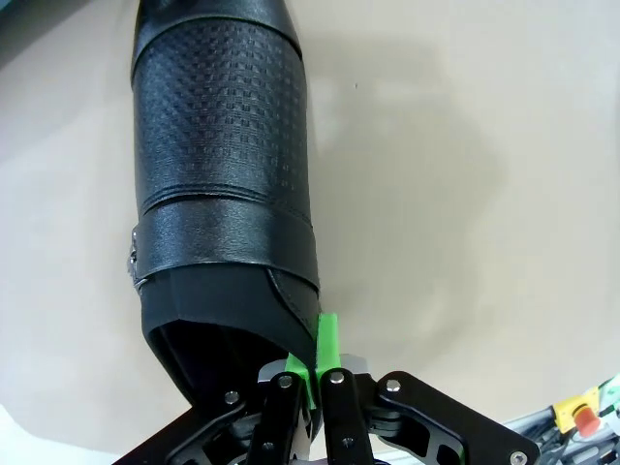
Operator: Report the depth value at the point at <341, 450>. Give it in inches.
Robot: 2.9
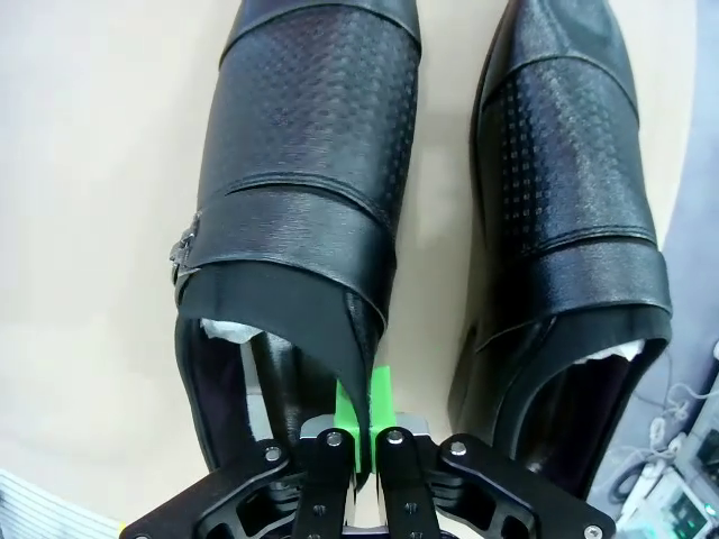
Operator: Report the depth value at the point at <694, 151>. Give it in inches.
Robot: 41.0
